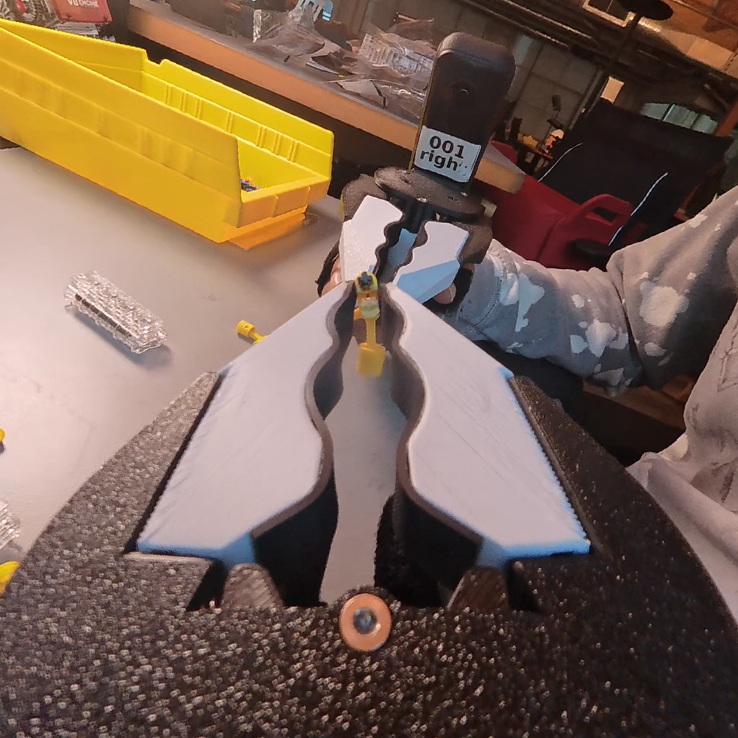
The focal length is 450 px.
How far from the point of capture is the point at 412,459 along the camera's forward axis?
7.9 centimetres

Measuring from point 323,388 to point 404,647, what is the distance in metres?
0.055

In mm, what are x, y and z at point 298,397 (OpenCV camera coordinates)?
(-14, 5, 91)

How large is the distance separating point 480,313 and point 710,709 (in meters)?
0.341

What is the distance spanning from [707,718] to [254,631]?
4.9cm

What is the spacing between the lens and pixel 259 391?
0.305 ft

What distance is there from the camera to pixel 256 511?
7.0cm

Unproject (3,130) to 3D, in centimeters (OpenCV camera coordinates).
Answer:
(-36.2, -23.8, 43.4)

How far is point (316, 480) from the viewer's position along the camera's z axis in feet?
0.247

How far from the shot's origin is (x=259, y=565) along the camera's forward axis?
67 mm

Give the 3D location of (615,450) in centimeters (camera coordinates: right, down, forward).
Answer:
(25.0, 8.0, 46.2)

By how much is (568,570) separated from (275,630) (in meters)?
0.039

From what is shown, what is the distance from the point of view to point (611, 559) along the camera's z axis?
0.065m

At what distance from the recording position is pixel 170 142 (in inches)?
14.80

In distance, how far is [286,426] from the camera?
0.085 metres

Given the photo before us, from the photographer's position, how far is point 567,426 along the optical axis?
0.279 ft
